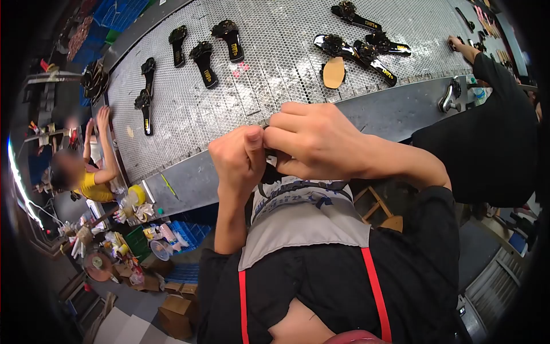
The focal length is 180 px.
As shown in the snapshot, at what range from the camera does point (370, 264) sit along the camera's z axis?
16.3 cm

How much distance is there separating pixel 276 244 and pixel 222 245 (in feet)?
0.560

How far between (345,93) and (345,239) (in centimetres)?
62.8

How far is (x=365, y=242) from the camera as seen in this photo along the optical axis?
195 mm

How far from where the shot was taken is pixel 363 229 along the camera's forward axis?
225 mm

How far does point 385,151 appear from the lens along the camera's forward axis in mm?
201

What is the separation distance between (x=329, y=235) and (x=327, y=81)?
0.573 meters

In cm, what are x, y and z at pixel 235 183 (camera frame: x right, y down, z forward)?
(-5.7, 2.5, 23.3)

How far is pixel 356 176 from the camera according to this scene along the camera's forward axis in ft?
0.655

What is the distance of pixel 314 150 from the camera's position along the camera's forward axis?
0.171m

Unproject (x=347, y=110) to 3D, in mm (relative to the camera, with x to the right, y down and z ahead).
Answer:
(273, -215, 641)

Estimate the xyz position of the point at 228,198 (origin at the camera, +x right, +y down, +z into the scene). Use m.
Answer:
(-0.080, 0.055, 0.269)

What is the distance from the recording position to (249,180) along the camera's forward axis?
227 mm

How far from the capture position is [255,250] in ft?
0.775

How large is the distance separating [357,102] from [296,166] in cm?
56.5

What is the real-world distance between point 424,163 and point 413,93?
1.974ft

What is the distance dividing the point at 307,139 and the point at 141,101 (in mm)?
904

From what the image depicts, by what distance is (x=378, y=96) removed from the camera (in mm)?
603
